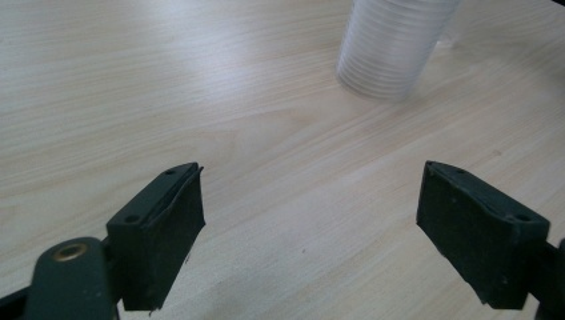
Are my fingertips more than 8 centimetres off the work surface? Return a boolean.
False.
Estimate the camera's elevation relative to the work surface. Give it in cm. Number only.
15.0
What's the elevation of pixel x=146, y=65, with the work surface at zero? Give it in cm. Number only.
0.0
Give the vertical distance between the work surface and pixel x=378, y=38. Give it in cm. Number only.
5.1
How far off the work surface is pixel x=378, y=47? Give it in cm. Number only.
4.5
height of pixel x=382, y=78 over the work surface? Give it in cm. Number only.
2.3
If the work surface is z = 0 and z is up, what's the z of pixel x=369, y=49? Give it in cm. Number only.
4.1
